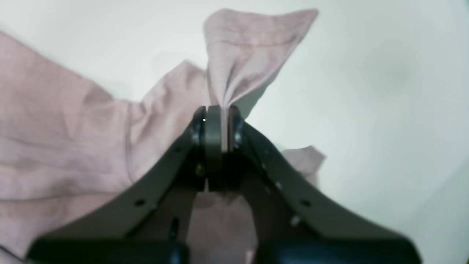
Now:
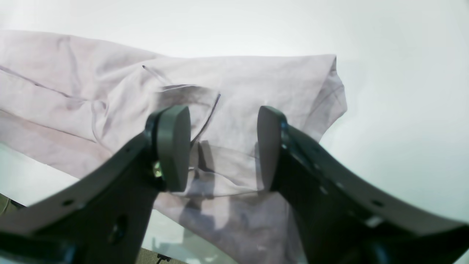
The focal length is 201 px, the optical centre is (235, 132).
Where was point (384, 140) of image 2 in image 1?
out of view
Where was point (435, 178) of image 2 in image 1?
out of view
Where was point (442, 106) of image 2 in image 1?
out of view
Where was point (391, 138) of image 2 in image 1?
out of view
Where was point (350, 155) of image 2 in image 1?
out of view
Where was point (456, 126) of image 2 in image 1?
out of view
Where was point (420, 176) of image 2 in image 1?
out of view
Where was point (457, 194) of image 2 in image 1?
out of view
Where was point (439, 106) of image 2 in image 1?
out of view
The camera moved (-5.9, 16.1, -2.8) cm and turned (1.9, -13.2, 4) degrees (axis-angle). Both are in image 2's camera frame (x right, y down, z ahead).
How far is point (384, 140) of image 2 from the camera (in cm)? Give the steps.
In image 1: out of view, so can't triangulate
Depth by eye ≈ 18.3 cm
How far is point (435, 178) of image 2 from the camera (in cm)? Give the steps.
In image 1: out of view, so can't triangulate
Depth by eye ≈ 17.2 cm
